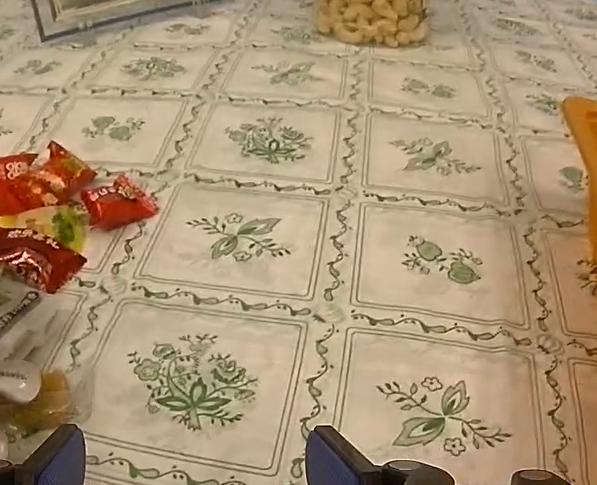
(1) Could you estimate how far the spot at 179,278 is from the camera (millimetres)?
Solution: 273
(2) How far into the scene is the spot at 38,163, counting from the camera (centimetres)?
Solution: 32.6
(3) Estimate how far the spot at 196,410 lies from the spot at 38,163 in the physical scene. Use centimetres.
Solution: 19.1
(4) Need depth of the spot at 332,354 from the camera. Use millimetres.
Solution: 242
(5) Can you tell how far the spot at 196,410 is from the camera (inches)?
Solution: 8.7
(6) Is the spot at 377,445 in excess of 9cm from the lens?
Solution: Yes
